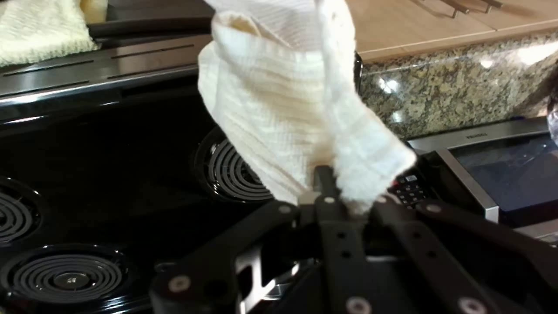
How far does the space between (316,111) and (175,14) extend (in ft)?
1.24

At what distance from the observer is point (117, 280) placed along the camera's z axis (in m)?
0.66

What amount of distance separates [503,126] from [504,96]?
0.255ft

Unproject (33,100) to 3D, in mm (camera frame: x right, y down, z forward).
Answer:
(-311, -71, 403)

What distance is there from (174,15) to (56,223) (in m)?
0.39

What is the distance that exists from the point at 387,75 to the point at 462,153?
0.840 feet

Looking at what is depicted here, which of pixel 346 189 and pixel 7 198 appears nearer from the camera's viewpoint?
pixel 346 189

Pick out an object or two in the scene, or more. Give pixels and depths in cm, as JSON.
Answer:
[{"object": "handle", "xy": [148, 26], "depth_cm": 43.4}, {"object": "counter", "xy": [436, 87], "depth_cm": 62.3}]

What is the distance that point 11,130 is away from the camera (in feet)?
1.35

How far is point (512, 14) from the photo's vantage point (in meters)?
0.75

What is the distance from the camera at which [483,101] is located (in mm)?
683

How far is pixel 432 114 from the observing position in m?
0.67

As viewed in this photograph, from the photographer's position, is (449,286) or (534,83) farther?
(534,83)

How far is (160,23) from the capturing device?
435 millimetres

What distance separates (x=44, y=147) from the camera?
436 mm

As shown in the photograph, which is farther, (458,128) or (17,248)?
(458,128)

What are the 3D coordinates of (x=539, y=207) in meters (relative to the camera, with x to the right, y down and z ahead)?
(0.470, 0.091, 0.583)

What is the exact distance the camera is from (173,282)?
8.5cm
